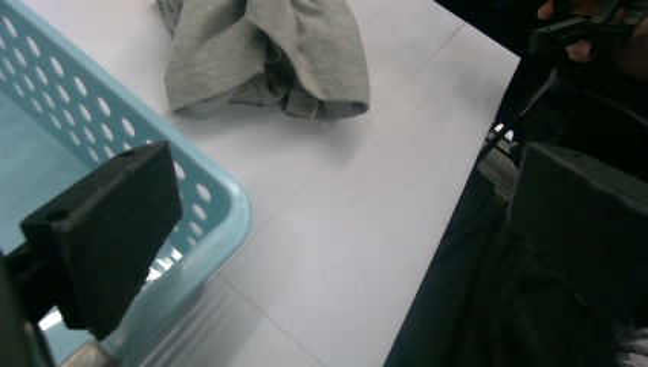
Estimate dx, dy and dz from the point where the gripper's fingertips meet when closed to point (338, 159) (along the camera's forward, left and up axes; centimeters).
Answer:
(16.3, -0.7, 1.5)

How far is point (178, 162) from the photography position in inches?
5.33

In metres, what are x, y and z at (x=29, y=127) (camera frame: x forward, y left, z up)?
(0.194, 0.174, 0.033)

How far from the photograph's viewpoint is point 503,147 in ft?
4.024

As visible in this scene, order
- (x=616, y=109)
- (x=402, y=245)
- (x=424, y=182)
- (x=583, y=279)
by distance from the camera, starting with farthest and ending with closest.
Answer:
(x=616, y=109) → (x=424, y=182) → (x=402, y=245) → (x=583, y=279)

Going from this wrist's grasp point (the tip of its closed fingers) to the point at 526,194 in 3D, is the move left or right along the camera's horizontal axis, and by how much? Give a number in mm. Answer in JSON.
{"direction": "right", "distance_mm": 47}

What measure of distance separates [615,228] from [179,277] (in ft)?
0.360

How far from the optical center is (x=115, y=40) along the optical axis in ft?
0.838

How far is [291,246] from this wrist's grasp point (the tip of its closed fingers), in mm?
117

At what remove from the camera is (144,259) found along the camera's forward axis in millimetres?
73

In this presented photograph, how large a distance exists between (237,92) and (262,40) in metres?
0.042

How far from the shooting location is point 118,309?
0.065 meters

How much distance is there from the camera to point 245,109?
0.265m

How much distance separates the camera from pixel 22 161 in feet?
0.598

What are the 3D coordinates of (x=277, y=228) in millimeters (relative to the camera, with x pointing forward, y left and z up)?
(216, 30, -29)

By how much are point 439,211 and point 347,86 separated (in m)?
0.128

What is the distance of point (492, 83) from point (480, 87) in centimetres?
3.4

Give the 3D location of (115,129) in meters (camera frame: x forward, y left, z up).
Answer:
(0.148, 0.094, 0.024)

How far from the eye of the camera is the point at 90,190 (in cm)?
6.1

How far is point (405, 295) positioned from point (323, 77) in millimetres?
168

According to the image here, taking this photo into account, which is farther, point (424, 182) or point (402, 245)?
point (424, 182)

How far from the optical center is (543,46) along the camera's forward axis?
30.2 cm

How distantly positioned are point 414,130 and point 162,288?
282 millimetres

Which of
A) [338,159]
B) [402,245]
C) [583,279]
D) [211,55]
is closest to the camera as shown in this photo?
[583,279]

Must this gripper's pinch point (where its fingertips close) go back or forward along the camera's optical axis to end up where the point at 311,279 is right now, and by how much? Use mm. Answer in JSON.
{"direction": "forward", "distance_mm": 98}

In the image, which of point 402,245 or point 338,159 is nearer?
point 402,245
